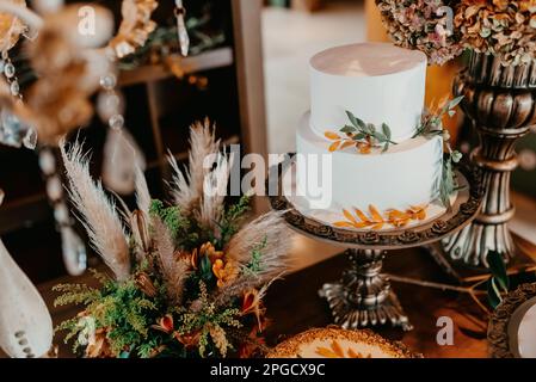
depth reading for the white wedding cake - 1.191 m
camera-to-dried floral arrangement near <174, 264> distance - 1.103 m
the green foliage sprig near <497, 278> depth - 1.236 m
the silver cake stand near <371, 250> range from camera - 1.242 m
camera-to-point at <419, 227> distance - 1.200 m
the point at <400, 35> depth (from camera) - 1.230 m
